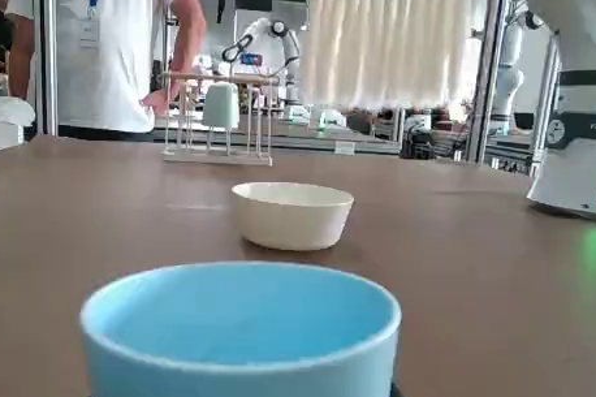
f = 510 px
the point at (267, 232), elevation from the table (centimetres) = 1.8
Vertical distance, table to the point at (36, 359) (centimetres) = 0.0
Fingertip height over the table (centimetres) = 5.0
